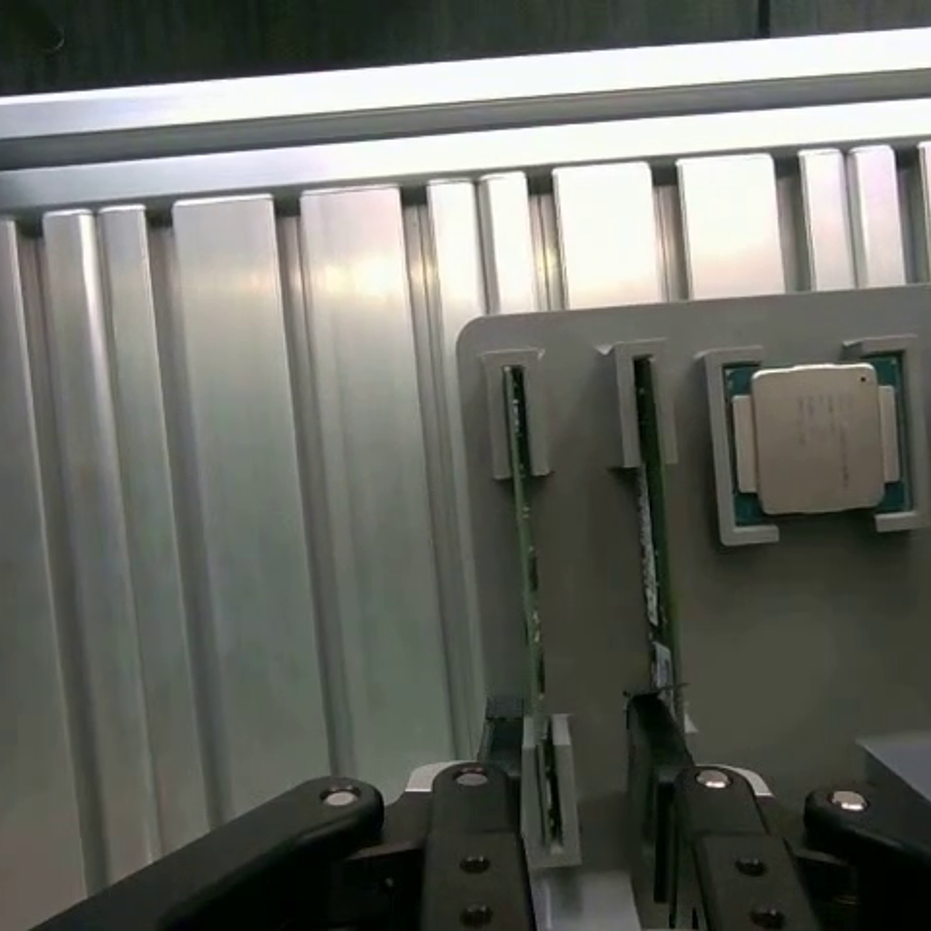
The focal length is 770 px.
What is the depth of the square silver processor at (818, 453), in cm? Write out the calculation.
Real size ≈ 4.3 cm
Edges: (813, 365), (822, 510)
Size in pixels = √((822 − 813)² + (510 − 365)²) = 145 px
Depth = focal length × real size / size in pixels = 770 × 4.3 / 145 = 22.8 cm
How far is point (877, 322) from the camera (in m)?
0.239
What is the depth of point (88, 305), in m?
0.236
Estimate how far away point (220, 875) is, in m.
0.085
